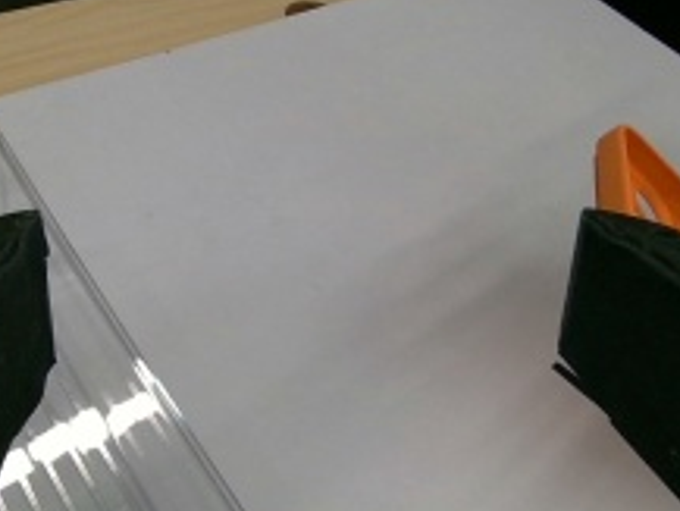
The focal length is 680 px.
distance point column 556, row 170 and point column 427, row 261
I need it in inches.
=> 5.2
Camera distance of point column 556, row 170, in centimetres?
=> 44.3
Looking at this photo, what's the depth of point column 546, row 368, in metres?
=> 0.342
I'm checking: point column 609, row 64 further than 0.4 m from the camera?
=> Yes.
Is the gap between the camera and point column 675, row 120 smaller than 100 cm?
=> Yes.
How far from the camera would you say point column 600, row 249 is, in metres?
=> 0.098
